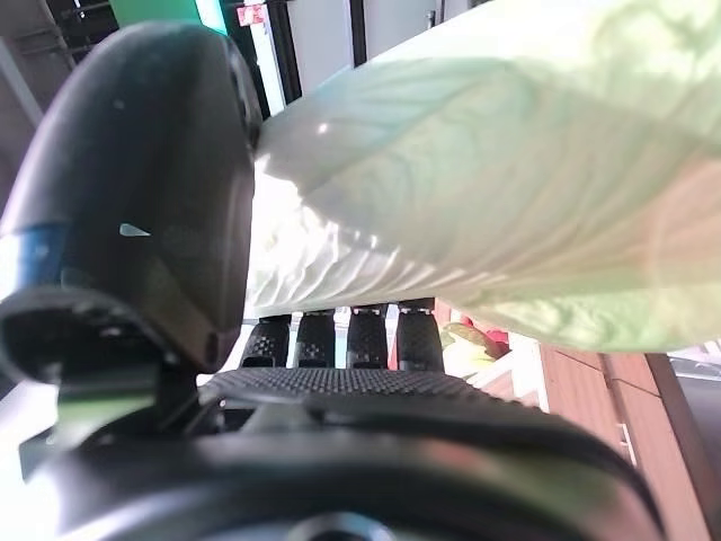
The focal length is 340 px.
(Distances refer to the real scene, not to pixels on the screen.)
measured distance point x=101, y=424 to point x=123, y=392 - 5 millimeters.
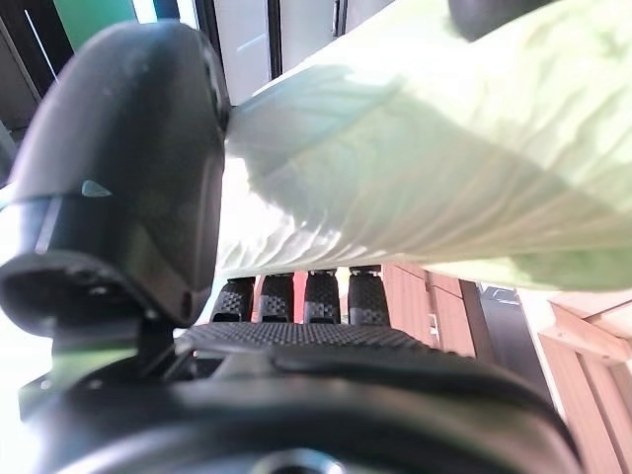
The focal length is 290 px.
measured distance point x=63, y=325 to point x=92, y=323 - 5 millimeters.
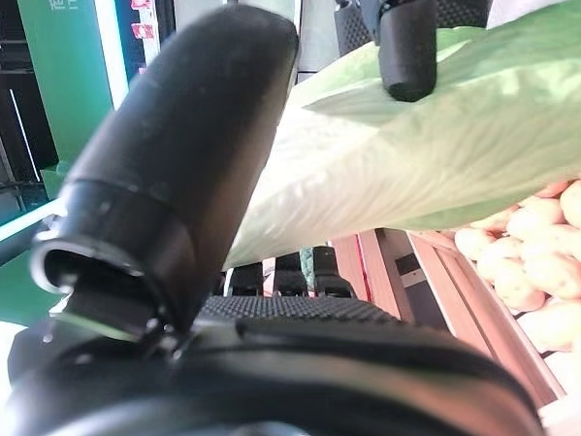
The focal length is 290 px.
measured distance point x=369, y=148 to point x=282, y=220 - 47 millimeters.
